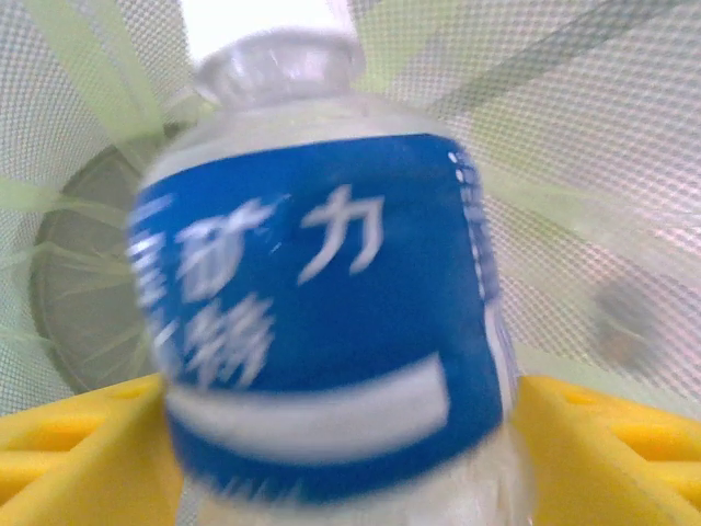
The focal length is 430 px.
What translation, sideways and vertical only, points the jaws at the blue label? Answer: 1 cm to the left and 4 cm up.
